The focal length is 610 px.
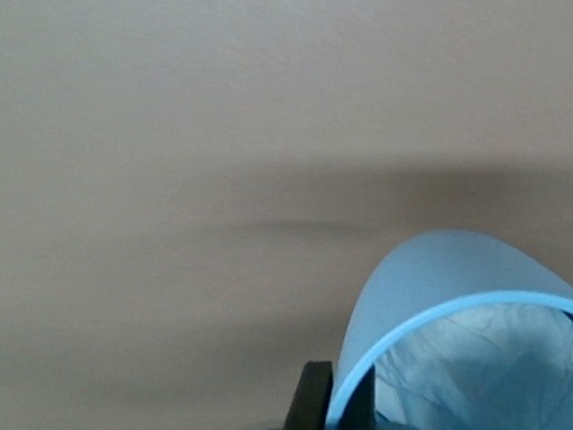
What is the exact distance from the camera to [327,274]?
0.902 feet

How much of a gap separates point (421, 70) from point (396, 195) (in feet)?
0.181

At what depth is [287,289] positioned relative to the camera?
27.9 cm

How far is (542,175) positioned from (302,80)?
11.3 cm

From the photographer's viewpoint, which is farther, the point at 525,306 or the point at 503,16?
the point at 503,16

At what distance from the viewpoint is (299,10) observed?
0.808ft

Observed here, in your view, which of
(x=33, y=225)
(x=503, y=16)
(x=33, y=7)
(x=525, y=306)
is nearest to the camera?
(x=525, y=306)

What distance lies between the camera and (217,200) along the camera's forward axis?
27.1 cm

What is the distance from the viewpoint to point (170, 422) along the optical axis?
0.302 meters

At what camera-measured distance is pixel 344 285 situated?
27.6 cm

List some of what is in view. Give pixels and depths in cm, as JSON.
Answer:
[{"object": "greyer blue cup", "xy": [450, 268], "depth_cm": 17.0}]

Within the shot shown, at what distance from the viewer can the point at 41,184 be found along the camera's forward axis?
0.277 metres

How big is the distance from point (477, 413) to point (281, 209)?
120 millimetres

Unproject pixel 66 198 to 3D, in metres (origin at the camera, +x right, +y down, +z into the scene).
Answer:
(-0.094, -0.008, 0.278)

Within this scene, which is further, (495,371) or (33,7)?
(33,7)

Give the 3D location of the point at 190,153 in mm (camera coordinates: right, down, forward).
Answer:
(-40, -27, 267)

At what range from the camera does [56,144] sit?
0.272 m
